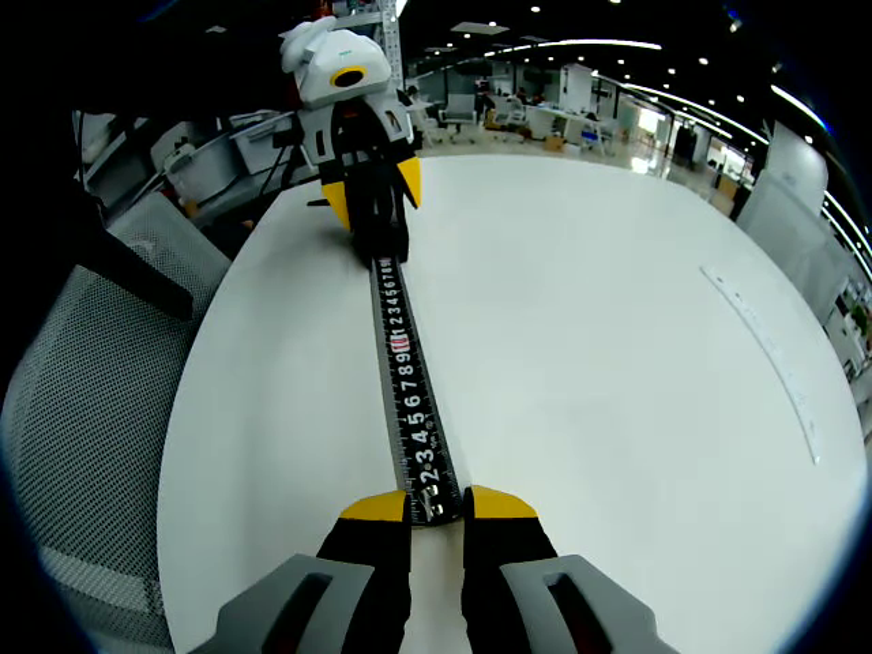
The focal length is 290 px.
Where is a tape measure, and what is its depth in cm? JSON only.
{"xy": [423, 459], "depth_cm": 12.9}
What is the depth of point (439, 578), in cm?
10.1
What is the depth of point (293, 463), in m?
0.137
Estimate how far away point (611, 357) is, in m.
0.174
